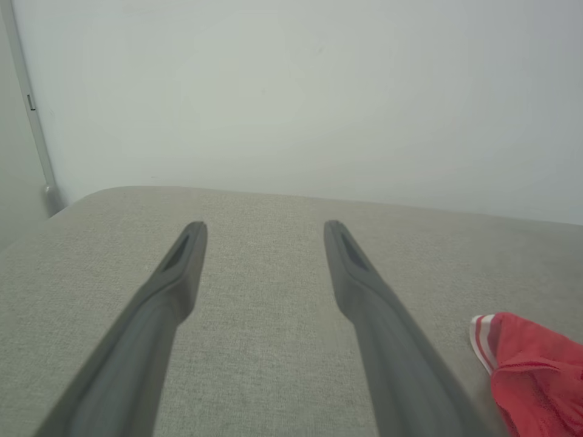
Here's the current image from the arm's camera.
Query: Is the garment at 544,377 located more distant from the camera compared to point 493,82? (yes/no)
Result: No.
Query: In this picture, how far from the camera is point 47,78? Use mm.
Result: 636mm.
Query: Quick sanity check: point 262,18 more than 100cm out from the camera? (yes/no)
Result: No.
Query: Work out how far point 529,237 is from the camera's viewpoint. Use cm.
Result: 47.5cm.
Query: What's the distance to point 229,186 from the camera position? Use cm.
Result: 75.4cm.
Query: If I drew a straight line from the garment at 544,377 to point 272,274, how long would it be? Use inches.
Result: 9.5in.
